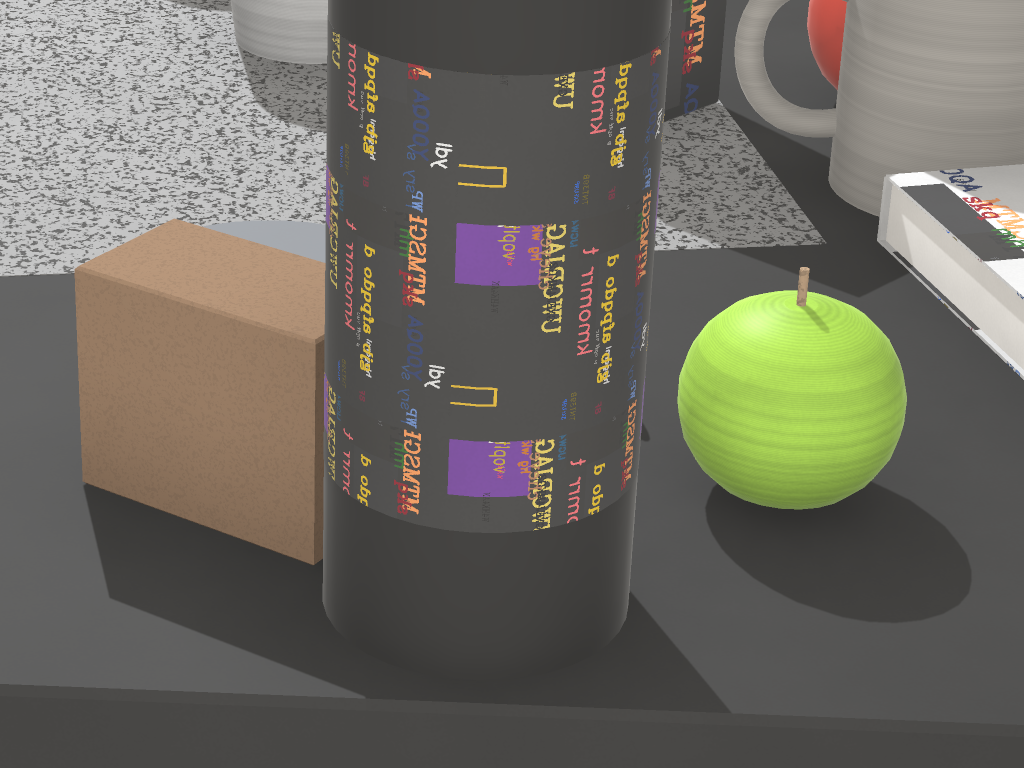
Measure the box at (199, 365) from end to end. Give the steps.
Physical size: about 7.8 cm
Opposite edges: (198, 523), (200, 226)
Apparent size = sqrt((200 - 198)^2 + (523 - 226)^2) = 297 px
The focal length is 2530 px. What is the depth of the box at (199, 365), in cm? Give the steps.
Distance = focal length * physical size / apparent size = 2530 * 7.8 / 297 = 66.4 cm
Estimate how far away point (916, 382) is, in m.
0.75
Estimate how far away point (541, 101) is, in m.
0.53
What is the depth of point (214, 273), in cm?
64.2
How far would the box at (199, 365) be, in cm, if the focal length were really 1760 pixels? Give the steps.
Distance = focal length * physical size / apparent size = 1760 * 7.8 / 297 = 46.2 cm
